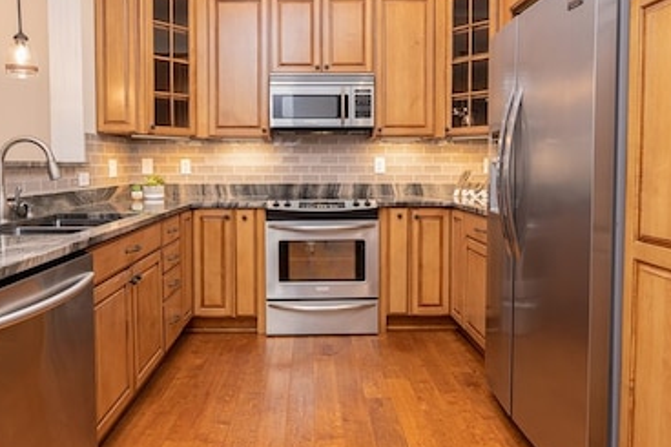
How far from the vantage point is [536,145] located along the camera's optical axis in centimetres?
184

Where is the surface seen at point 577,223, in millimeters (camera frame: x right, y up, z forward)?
(784, 7, 1639)

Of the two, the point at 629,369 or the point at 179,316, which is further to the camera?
the point at 179,316

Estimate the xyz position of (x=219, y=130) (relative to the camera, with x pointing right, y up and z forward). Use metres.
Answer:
(-0.88, 0.70, 3.54)

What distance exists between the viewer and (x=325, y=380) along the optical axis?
2.70 m

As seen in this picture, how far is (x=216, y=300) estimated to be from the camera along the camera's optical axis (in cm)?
340

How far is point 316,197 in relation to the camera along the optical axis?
3.89 meters

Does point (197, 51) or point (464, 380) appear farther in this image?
point (197, 51)

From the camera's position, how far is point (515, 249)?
2027 mm

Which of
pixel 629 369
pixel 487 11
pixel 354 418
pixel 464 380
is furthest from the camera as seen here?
pixel 487 11

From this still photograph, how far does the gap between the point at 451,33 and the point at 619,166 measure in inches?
89.9

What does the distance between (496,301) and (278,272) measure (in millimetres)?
1551

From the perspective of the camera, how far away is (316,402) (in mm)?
2445

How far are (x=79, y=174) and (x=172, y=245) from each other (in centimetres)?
71

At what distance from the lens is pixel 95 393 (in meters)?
1.77

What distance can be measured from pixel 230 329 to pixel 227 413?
1215mm

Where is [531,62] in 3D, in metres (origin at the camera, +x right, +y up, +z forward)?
(0.75, 0.63, 1.88)

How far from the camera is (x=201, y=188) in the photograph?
12.6 ft

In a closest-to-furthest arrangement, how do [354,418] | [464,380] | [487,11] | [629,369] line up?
[629,369] < [354,418] < [464,380] < [487,11]

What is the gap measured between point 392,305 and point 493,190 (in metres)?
1.48

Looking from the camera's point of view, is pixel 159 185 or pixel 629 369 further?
pixel 159 185

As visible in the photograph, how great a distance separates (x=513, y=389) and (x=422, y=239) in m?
1.44

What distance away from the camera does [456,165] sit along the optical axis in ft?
13.0
